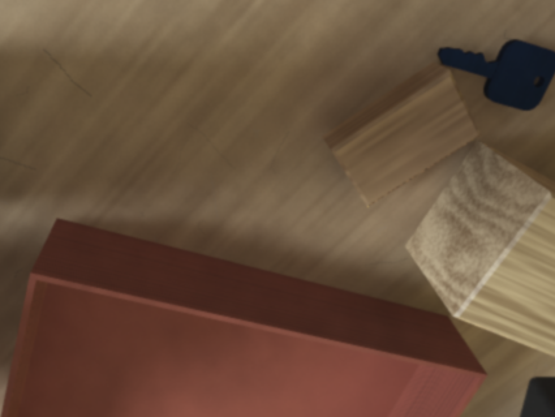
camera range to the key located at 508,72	199 mm
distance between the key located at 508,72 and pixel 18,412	241 mm
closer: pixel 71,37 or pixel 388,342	pixel 71,37
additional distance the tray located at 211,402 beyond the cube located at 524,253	72 mm
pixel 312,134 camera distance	203 mm
